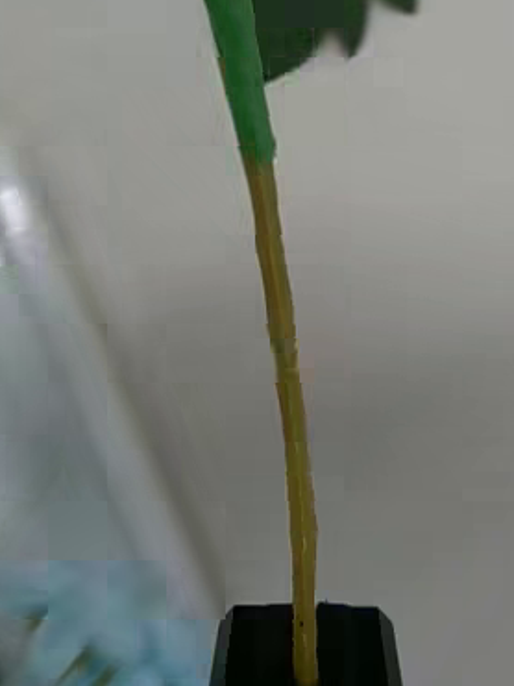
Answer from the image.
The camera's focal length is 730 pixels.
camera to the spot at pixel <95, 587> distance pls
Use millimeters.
242
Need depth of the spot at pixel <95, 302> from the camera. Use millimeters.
326
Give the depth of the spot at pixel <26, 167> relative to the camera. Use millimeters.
329
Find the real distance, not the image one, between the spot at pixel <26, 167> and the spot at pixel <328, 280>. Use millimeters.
149
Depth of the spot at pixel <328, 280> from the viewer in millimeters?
351
